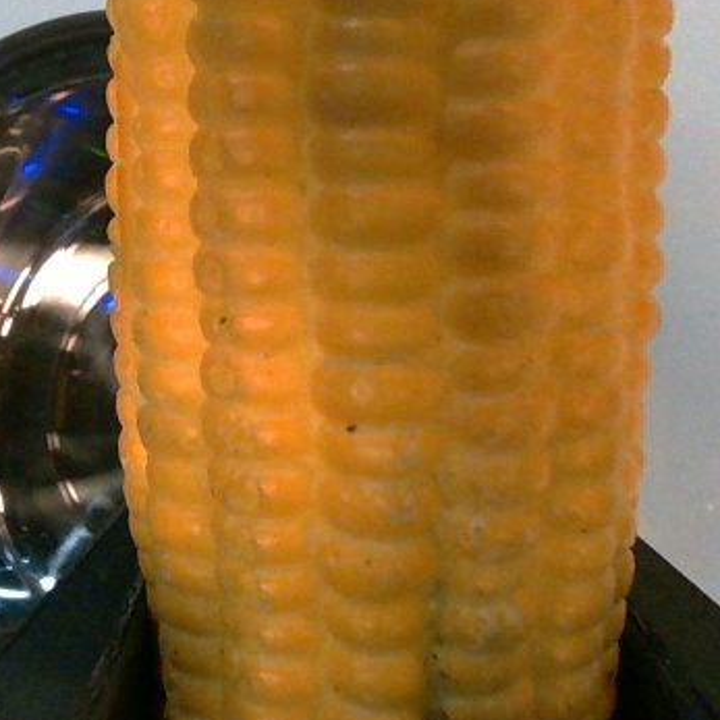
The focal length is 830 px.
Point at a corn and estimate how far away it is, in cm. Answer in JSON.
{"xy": [389, 7], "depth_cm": 5.9}
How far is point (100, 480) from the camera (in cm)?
35.7
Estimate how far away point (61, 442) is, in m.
0.358
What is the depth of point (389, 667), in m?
0.063
